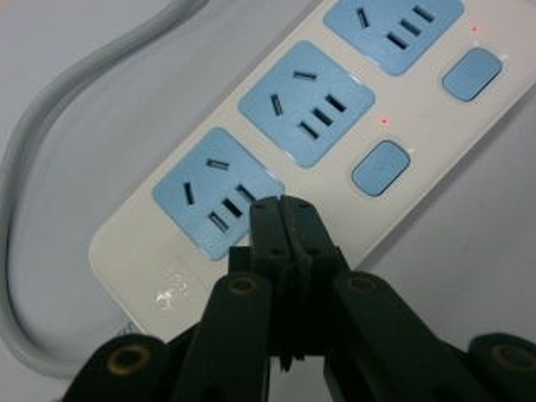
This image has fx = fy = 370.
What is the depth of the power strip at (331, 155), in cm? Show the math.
True size: about 7.0 cm
Edges: (250, 74), (398, 222)
Apparent size = sqrt((398 - 250)^2 + (222 - 74)^2) = 209 px
Depth = focal length * true size / apparent size = 370 * 7.0 / 209 = 12.4 cm
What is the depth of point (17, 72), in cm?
18.0
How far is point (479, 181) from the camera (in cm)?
13.8
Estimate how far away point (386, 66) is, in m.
0.119
